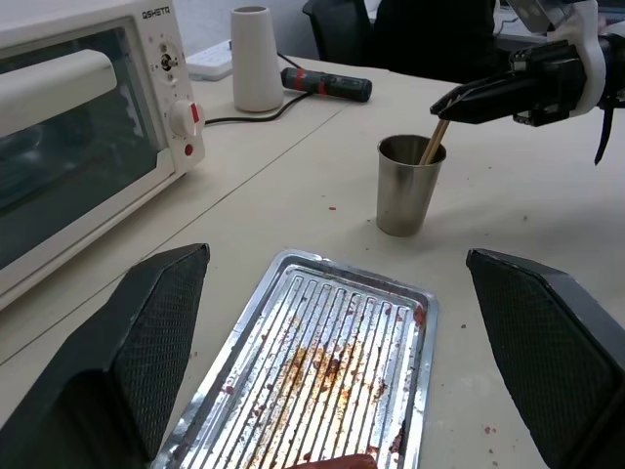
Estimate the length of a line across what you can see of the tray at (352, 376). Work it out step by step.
True span ~ 14.1 cm
Endpoints: (217, 358), (427, 386)
Span in the image = sqrt((427 - 217)**2 + (386 - 358)**2) = 212 px
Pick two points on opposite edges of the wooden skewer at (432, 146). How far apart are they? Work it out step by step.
True span ~ 4.0 cm
Endpoints: (424, 164), (446, 120)
Span in the image = sqrt((446 - 424)**2 + (164 - 120)**2) = 49 px
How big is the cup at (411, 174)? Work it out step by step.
True span ~ 9.3 cm
Endpoints: (410, 235), (412, 135)
Span in the image = sqrt((412 - 410)**2 + (235 - 135)**2) = 100 px
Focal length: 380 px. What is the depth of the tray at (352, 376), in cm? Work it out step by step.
Depth = focal length * true span / span in the image = 380 * 14.1 / 212 = 25.3 cm
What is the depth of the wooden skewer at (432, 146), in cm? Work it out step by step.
Depth = focal length * true span / span in the image = 380 * 4.0 / 49 = 31.0 cm
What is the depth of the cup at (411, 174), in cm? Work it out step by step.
Depth = focal length * true span / span in the image = 380 * 9.3 / 100 = 35.3 cm
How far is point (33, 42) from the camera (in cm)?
24.8
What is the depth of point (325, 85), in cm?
65.4
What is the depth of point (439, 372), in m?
0.25
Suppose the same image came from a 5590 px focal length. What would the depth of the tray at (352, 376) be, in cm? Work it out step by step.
Depth = focal length * true span / span in the image = 5590 * 14.1 / 212 = 371.8 cm
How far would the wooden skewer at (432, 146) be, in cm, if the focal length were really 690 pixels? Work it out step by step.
Depth = focal length * true span / span in the image = 690 * 4.0 / 49 = 56.3 cm
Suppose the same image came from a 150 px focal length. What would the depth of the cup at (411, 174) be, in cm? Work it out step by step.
Depth = focal length * true span / span in the image = 150 * 9.3 / 100 = 13.9 cm
